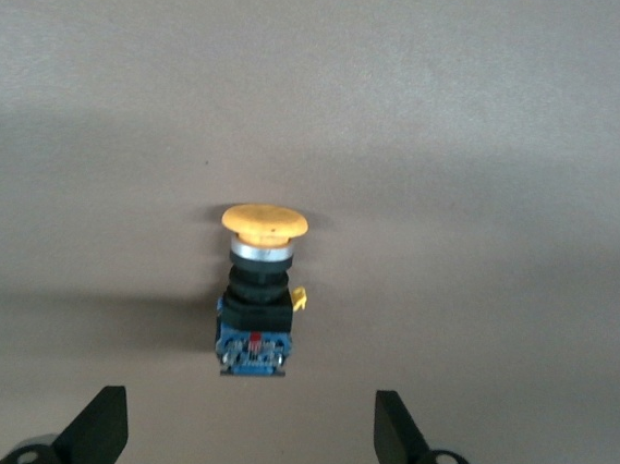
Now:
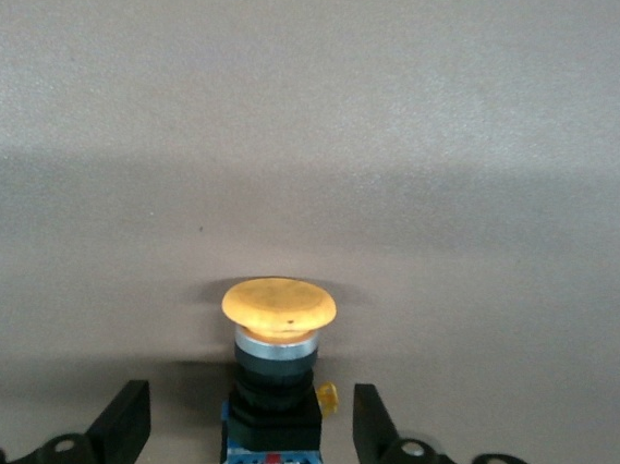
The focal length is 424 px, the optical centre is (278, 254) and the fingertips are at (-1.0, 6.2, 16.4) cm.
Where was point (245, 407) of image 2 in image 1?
[235, 298]
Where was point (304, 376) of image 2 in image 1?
[282, 276]
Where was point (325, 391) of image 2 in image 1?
[297, 293]
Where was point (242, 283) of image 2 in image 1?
[238, 206]
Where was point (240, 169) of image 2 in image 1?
[239, 117]
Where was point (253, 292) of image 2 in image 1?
[246, 211]
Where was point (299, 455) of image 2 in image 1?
[275, 336]
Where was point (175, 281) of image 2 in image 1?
[182, 204]
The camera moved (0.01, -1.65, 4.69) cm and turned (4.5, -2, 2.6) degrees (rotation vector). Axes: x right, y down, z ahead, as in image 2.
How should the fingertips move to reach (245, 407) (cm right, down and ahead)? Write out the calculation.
Match in image 1: (235, 298)
Lens distortion: small
With the camera's turn undone = (235, 298) rotated by (-4.5, 2, -2.6) degrees = (252, 333)
Parallax in y = 333 - 407 = -74 px
Pixels from centre = 333 - 254 = 79 px
Depth = (focal length * move down - pixels from centre * move ahead) / parallax = (424 * (-1.65) - 79 * 4.69) / (-74) = (-699.6 - 370.51) / (-74) = -1070.11 / (-74) = 14.5 cm
Right of the camera = (x - centre x) * depth / focal length = (245 - 278) * 14.5 / 424 = -1.1 cm
Down from the camera = (y - centre y) * depth / focal length = (407 - 254) * 14.5 / 424 = 5.2 cm
Offset = (right, down, depth) - fingertips = (-1.1, 5.2, 14.5) - (-1.0, 6.2, 16.4) = (-0.1, -1.0, -1.9) cm
Would closing now pinch that exact spot? maybe
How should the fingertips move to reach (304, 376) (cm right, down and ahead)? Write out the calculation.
Match in image 1: (282, 276)
Lens distortion: small
With the camera's turn undone = (282, 276) rotated by (-4.5, 2, -2.6) degrees = (299, 309)
Parallax in y = 309 - 376 = -67 px
Pixels from centre = 309 - 254 = 55 px
Depth = (focal length * move down - pixels from centre * move ahead) / parallax = (424 * (-1.65) - 55 * 4.69) / (-67) = (-699.6 - 257.95) / (-67) = -957.55 / (-67) = 14.3 cm
Right of the camera = (x - centre x) * depth / focal length = (304 - 278) * 14.3 / 424 = 0.9 cm
Down from the camera = (y - centre y) * depth / focal length = (376 - 254) * 14.3 / 424 = 4.1 cm
Offset = (right, down, depth) - fingertips = (0.9, 4.1, 14.3) - (-1.0, 6.2, 16.4) = (1.9, -2.1, -2.1) cm
Would closing now pinch that exact spot? no
